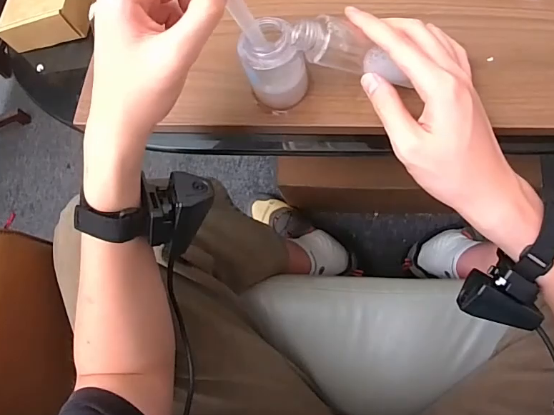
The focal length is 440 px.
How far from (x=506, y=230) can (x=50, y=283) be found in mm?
476

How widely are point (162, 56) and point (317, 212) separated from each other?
0.789m

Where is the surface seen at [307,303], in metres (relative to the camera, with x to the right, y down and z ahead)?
(0.041, 0.133, 0.593)

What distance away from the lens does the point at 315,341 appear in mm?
587

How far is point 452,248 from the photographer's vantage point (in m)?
0.752

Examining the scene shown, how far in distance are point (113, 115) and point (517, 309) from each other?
318 millimetres

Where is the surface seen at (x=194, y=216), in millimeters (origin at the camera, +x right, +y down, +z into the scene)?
(-61, 8, 324)

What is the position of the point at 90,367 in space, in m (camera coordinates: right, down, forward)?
(-0.169, 0.155, 0.363)

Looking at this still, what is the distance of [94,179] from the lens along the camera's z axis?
0.933ft

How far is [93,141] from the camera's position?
0.907 feet

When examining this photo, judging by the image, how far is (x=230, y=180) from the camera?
1.071 meters

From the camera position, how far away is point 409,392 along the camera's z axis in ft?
1.829

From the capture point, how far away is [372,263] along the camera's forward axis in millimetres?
920

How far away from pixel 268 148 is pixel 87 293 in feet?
0.874

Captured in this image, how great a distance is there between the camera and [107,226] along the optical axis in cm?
29.6

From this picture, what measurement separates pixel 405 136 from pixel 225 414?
0.370m

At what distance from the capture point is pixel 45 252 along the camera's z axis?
0.478 m
